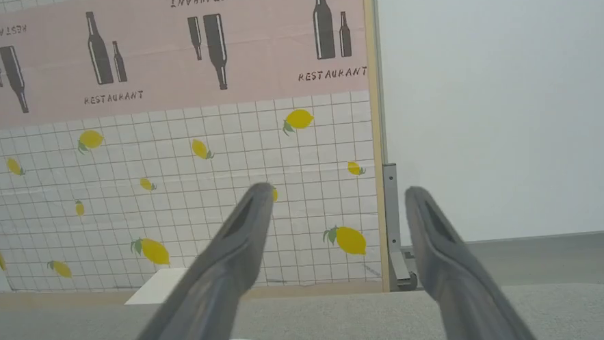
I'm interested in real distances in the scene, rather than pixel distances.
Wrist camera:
1. What's the as-the-crow-flies distance from point (x=304, y=236) to point (x=206, y=263)?
885mm
2. the depth at point (x=234, y=157)?
923mm
3. Report the depth value at point (x=477, y=181).
1010mm
4. Out of point (x=511, y=31) and point (x=425, y=211), which is closer in?
point (x=425, y=211)
5. For point (x=206, y=263) and point (x=304, y=236), whose distance to the camera is larger?
point (x=304, y=236)
6. Are the camera and point (x=457, y=141) separated by more than 2400mm? Return a boolean.
false
